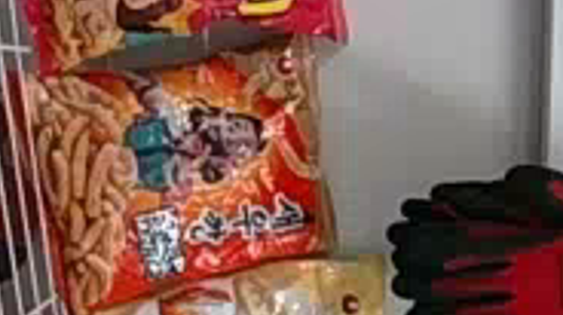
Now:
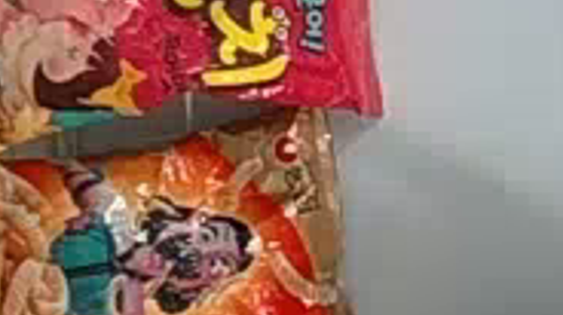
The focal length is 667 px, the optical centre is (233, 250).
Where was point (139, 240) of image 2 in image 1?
[186, 129]
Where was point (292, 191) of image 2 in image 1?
[289, 95]
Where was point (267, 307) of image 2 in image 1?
[276, 180]
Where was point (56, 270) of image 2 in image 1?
[129, 151]
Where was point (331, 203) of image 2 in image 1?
[314, 105]
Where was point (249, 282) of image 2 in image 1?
[264, 161]
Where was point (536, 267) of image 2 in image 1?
[453, 149]
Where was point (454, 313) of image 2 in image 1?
[397, 186]
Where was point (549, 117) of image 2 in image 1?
[461, 43]
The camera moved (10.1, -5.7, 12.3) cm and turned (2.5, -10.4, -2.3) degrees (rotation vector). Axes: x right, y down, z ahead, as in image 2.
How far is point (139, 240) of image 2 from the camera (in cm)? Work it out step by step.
Match in image 1: (186, 129)
Lens distortion: small
With the camera's turn undone = (186, 129) rotated by (-2.5, 10.4, 2.3) degrees = (312, 159)
Parallax in x = 312 - 139 = 173 px
Pixels from centre = 312 - 233 = 79 px
Depth = (focal length * move right - pixels from centre * move ahead) / parallax = (667 * 10.1 - 79 * 12.3) / 173 = (6736.7 - 971.7) / 173 = 5765 / 173 = 33.3 cm
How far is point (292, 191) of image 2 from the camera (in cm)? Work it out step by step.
Match in image 1: (289, 95)
Lens distortion: small
With the camera's turn undone = (289, 95) rotated by (-2.5, 10.4, 2.3) degrees = (419, 126)
Parallax in x = 419 - 292 = 127 px
Pixels from centre = 419 - 233 = 186 px
Depth = (focal length * move right - pixels from centre * move ahead) / parallax = (667 * 10.1 - 186 * 12.3) / 127 = (6736.7 - 2287.8) / 127 = 4448.9 / 127 = 35.0 cm
